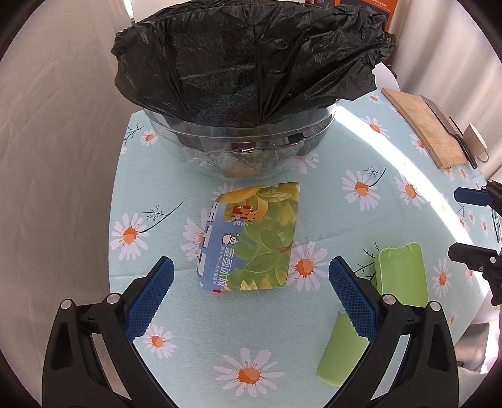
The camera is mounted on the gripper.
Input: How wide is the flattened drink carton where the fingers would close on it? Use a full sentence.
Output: A grasp on the flattened drink carton requires a jaw opening of about 8.3 centimeters.
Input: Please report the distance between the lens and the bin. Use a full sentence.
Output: The bin appears at a camera distance of 9.0 centimeters.
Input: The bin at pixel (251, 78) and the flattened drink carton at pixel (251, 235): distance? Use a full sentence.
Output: The distance separating the bin and the flattened drink carton is roughly 12.4 centimeters.
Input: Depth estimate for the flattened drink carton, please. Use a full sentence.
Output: In this image, the depth of the flattened drink carton is roughly 16.8 centimeters.
